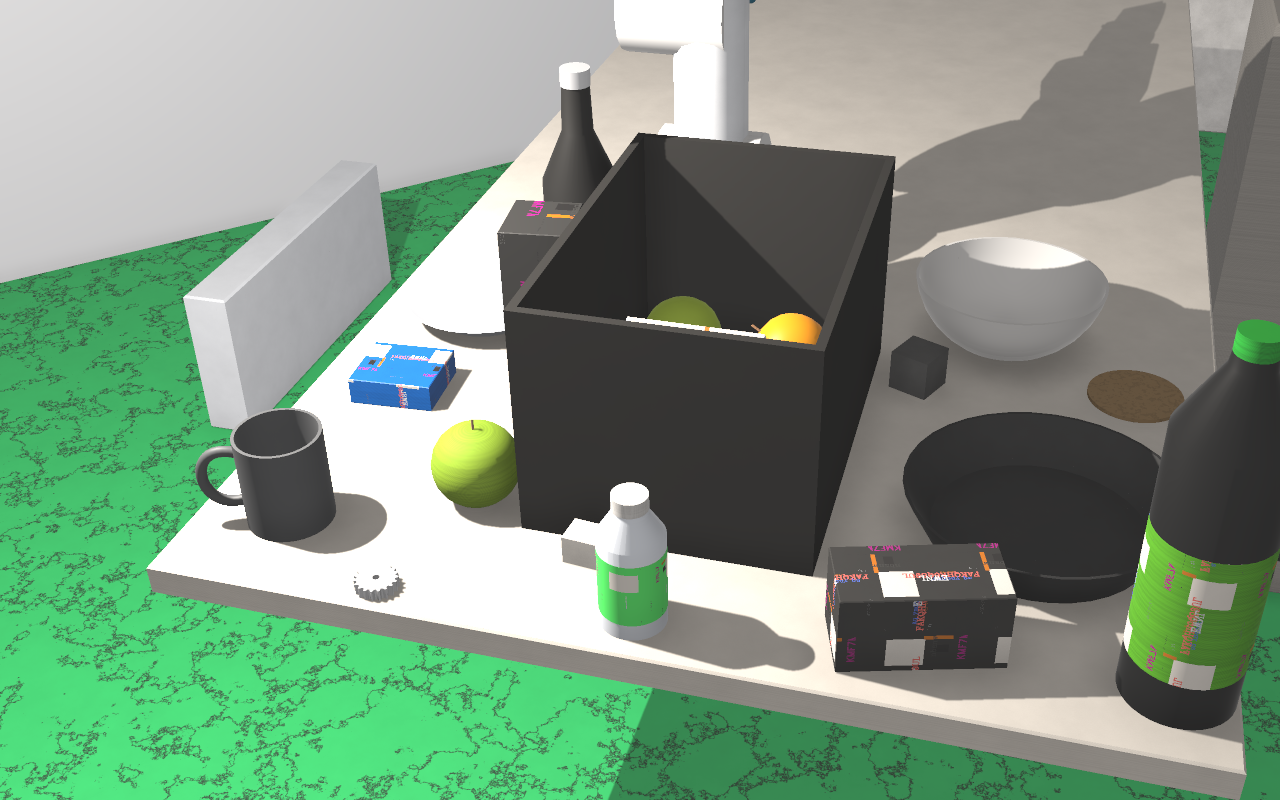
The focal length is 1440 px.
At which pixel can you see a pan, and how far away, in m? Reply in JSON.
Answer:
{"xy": [1038, 499], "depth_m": 1.285}

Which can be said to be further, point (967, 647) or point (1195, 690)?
point (967, 647)

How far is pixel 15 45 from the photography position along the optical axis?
3.13m

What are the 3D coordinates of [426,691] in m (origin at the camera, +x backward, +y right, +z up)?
(-2.194, -0.325, -0.443)

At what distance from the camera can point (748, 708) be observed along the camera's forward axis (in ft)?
7.05

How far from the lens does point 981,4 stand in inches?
97.60

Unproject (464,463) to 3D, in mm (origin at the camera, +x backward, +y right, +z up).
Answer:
(-1255, -153, -55)

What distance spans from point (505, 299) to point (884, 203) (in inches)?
14.48

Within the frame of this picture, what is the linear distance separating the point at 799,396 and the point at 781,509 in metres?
0.11

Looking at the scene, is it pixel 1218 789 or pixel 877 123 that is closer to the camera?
pixel 1218 789

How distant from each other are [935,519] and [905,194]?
2.253ft

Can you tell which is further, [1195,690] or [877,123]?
[877,123]

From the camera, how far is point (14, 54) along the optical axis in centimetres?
314.1

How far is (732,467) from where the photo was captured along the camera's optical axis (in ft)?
3.85

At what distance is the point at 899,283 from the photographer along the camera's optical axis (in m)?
1.64

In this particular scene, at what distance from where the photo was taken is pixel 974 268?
1574 mm

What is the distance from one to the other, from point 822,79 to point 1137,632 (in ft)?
4.34

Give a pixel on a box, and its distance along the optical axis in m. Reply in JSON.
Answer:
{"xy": [402, 376], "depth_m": 1.440}

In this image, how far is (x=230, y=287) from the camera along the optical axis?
8.814ft
